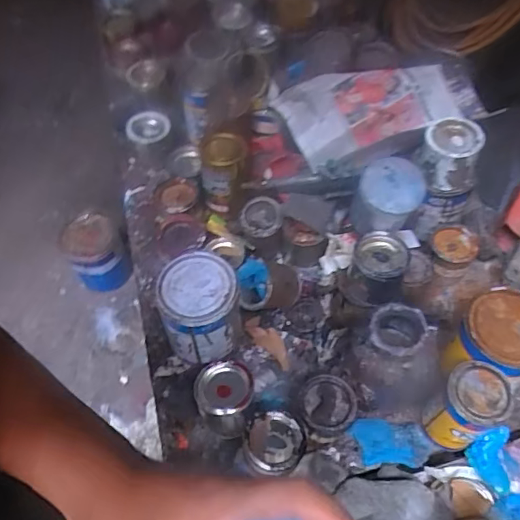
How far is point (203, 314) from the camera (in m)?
0.641
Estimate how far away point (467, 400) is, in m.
0.586
